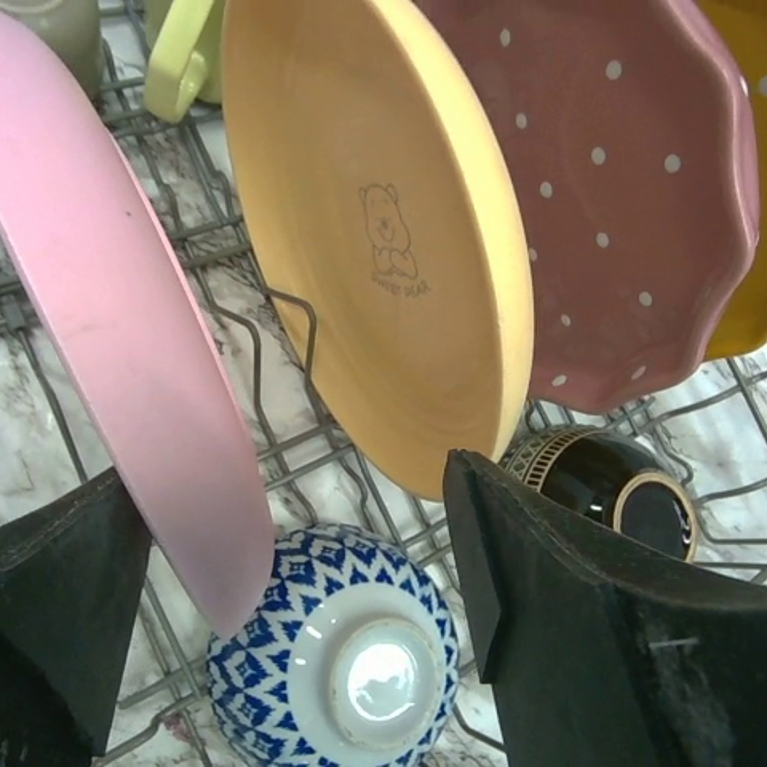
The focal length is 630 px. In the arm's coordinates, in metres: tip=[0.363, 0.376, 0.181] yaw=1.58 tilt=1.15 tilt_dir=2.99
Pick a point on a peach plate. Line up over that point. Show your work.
Peach plate: pixel (373, 240)
Spot straight below the gripper: (206, 511)
Error right in the picture ≈ 0.045 m
Error up in the picture ≈ 0.097 m
Picture right, in the arm's axes = (cos(yaw), sin(yaw)) = (cos(1.58), sin(1.58)) = (-0.009, 1.000)
Picture up, in the arm's axes = (-sin(yaw), cos(yaw)) = (-1.000, -0.009)
Move = error right × picture right + error up × picture up = 0.045 × (-0.009, 1.000) + 0.097 × (-1.000, -0.009) = (-0.097, 0.044) m
New position = tip + move = (0.363, 0.376) + (-0.097, 0.044) = (0.266, 0.420) m
Distance to move = √((-0.097)² + 0.044²) = 0.107 m
Lined up before the move (within 0.02 m)? 0.107 ≥ 0.02, so no
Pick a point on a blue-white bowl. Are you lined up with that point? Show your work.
Blue-white bowl: pixel (341, 663)
Spot straight below the gripper: (206, 511)
Error right in the picture ≈ 0.043 m
Error up in the picture ≈ -0.061 m
Picture right, in the arm's axes = (cos(yaw), sin(yaw)) = (cos(1.58), sin(1.58)) = (-0.009, 1.000)
Picture up, in the arm's axes = (-sin(yaw), cos(yaw)) = (-1.000, -0.009)
Move = error right × picture right + error up × picture up = 0.043 × (-0.009, 1.000) + (-0.061) × (-1.000, -0.009) = (0.061, 0.044) m
New position = tip + move = (0.363, 0.376) + (0.061, 0.044) = (0.424, 0.420) m
Distance to move = √(0.061² + 0.044²) = 0.075 m
Lined up (within 0.02 m)? 0.075 ≥ 0.02, so no
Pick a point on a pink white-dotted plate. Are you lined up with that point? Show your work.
Pink white-dotted plate: pixel (612, 192)
Spot straight below the gripper: (206, 511)
Error right in the picture ≈ 0.133 m
Error up in the picture ≈ 0.115 m
Picture right, in the arm's axes = (cos(yaw), sin(yaw)) = (cos(1.58), sin(1.58)) = (-0.009, 1.000)
Picture up, in the arm's axes = (-sin(yaw), cos(yaw)) = (-1.000, -0.009)
Move = error right × picture right + error up × picture up = 0.133 × (-0.009, 1.000) + 0.115 × (-1.000, -0.009) = (-0.116, 0.132) m
New position = tip + move = (0.363, 0.376) + (-0.116, 0.132) = (0.247, 0.508) m
Distance to move = √((-0.116)² + 0.132²) = 0.176 m
Lined up (within 0.02 m)? 0.176 ≥ 0.02, so no
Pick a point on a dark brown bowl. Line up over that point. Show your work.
Dark brown bowl: pixel (596, 480)
Spot straight below the gripper: (206, 511)
Error right in the picture ≈ 0.177 m
Error up in the picture ≈ 0.012 m
Picture right, in the arm's axes = (cos(yaw), sin(yaw)) = (cos(1.58), sin(1.58)) = (-0.009, 1.000)
Picture up, in the arm's axes = (-sin(yaw), cos(yaw)) = (-1.000, -0.009)
Move = error right × picture right + error up × picture up = 0.177 × (-0.009, 1.000) + 0.012 × (-1.000, -0.009) = (-0.014, 0.177) m
New position = tip + move = (0.363, 0.376) + (-0.014, 0.177) = (0.349, 0.553) m
Distance to move = √((-0.014)² + 0.177²) = 0.178 m
Lined up before the move (within 0.02 m)? 0.178 ≥ 0.02, so no
